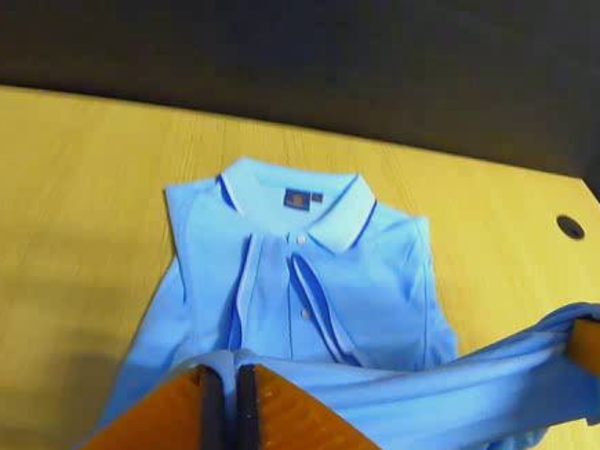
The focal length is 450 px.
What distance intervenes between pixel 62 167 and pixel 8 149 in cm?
7.3

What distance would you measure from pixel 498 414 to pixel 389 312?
20.5cm

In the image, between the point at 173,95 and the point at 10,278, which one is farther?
the point at 173,95

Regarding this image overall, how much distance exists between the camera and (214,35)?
15.46 inches

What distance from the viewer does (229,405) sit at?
0.118 metres

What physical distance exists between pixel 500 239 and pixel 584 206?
245 mm

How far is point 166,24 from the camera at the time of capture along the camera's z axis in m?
0.374

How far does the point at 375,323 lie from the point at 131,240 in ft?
0.732

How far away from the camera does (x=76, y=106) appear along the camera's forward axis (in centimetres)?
46.8

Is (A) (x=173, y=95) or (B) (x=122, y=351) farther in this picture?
(A) (x=173, y=95)

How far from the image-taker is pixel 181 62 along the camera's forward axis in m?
0.425

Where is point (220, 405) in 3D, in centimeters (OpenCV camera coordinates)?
(-2.1, 5.8, 11.5)

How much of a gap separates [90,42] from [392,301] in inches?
16.21

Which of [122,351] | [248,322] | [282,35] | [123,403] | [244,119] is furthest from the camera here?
[244,119]

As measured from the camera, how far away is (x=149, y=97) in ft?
1.544

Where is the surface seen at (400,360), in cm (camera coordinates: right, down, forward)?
(8.4, 12.7, 34.5)

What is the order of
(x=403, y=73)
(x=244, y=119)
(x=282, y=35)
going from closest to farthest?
(x=282, y=35), (x=403, y=73), (x=244, y=119)

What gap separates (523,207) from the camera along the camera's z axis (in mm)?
550

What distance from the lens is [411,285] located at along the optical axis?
1.329ft

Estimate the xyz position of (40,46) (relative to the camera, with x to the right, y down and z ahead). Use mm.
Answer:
(-273, -211, 380)

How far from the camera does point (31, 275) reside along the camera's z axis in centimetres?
31.1

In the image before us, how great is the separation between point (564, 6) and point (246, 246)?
1.460 ft

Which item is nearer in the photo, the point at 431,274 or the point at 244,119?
the point at 431,274
